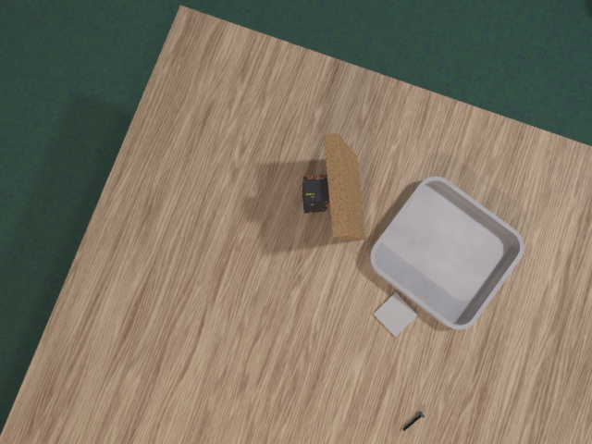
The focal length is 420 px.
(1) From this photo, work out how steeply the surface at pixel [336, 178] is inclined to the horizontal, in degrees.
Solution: 18
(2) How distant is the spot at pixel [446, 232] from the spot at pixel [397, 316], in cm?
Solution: 17.6
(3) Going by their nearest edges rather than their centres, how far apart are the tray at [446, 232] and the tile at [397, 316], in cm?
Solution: 0.6
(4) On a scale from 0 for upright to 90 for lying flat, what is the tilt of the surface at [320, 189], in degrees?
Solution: 90
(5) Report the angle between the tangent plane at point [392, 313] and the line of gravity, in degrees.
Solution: 90
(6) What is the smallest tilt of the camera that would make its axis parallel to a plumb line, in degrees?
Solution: 6
